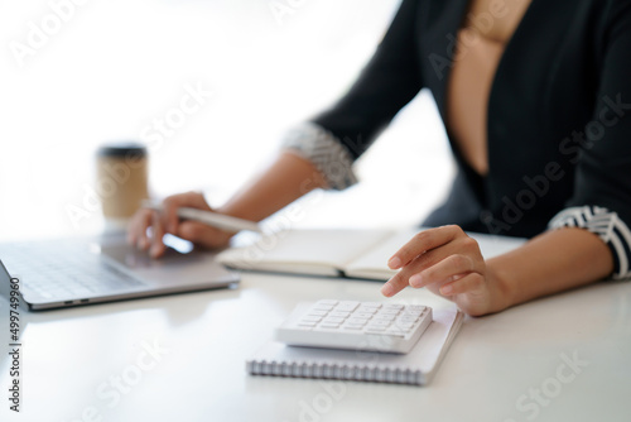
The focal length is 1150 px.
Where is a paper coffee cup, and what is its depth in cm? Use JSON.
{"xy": [121, 180], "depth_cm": 137.6}
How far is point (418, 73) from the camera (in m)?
1.384
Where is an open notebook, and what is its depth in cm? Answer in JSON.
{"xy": [338, 253], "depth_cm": 111.0}
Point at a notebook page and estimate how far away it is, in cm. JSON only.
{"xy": [362, 360], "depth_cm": 85.3}
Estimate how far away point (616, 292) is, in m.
1.029
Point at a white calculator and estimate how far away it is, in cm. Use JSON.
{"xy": [356, 325], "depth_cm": 87.4}
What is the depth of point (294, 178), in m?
1.281
